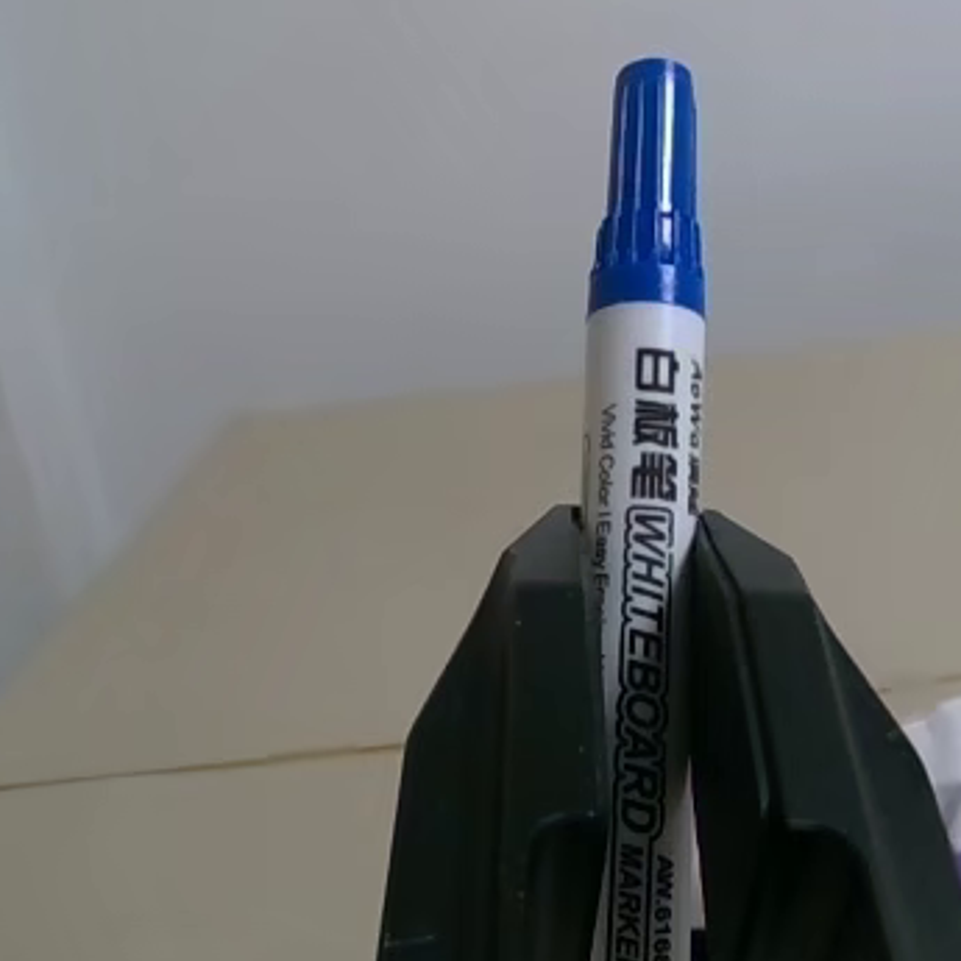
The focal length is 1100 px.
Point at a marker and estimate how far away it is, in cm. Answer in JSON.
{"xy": [642, 519], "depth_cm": 11.9}
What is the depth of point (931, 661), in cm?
45.1
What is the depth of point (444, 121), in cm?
86.5
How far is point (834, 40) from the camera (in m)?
0.839
